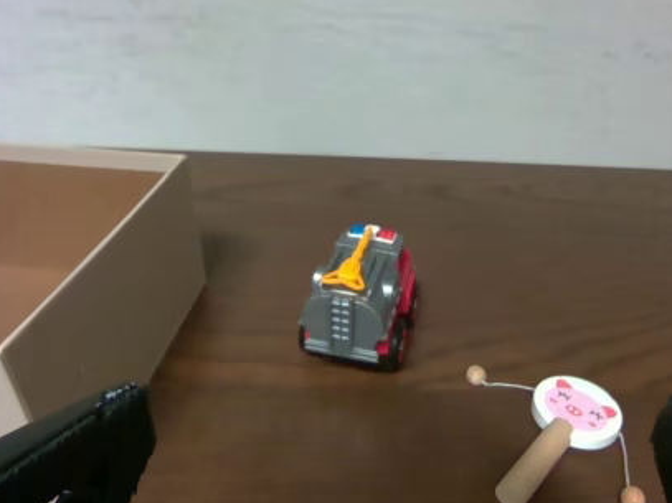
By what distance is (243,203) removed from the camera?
521 millimetres

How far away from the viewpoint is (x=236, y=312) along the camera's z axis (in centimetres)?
38.4

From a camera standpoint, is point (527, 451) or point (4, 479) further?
point (527, 451)

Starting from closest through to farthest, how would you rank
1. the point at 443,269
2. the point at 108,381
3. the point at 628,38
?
the point at 108,381 → the point at 443,269 → the point at 628,38

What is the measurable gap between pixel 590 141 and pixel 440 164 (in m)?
0.18

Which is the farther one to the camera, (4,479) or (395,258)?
(395,258)

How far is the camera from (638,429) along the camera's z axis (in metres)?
0.29

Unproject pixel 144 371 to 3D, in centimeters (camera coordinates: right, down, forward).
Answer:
(-10.8, 6.8, 32.1)

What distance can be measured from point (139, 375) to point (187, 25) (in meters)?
0.39

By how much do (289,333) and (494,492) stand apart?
163 mm

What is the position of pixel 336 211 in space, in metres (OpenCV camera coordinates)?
(0.001, -0.038, 0.509)

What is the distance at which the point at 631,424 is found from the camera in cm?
29.2

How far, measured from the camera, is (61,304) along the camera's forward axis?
23.8 cm

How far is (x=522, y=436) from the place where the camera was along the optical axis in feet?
0.94

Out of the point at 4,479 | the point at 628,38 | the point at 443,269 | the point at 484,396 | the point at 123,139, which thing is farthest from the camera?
the point at 123,139

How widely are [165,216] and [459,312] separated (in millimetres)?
206

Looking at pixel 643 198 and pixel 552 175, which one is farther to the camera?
pixel 552 175

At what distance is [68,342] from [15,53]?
478 mm

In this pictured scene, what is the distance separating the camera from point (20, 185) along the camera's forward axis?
39.2cm

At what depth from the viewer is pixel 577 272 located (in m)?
0.42

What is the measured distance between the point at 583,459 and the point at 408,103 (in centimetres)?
41.9

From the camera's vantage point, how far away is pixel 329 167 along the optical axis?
59.4cm

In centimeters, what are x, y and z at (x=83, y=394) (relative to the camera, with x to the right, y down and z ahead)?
(-11.4, 6.5, 26.0)
